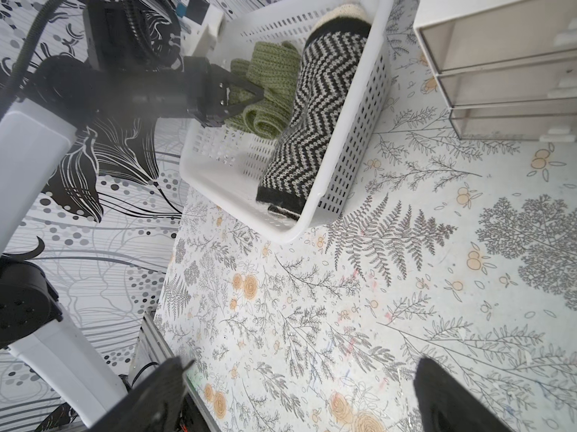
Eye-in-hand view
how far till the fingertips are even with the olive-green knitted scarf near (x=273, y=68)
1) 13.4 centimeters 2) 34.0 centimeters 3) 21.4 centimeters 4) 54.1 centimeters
2)
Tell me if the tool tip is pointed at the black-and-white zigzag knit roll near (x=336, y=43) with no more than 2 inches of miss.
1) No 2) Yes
1)
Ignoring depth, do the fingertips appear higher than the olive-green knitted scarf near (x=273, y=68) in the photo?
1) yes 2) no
2)
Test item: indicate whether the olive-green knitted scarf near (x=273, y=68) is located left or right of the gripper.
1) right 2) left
2)
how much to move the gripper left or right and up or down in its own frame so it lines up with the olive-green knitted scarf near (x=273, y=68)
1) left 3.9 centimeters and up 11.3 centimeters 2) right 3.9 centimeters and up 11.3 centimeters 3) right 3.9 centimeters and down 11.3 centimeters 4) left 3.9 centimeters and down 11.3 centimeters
1)
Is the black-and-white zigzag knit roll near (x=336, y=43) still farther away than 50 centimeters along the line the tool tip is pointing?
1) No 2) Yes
1)
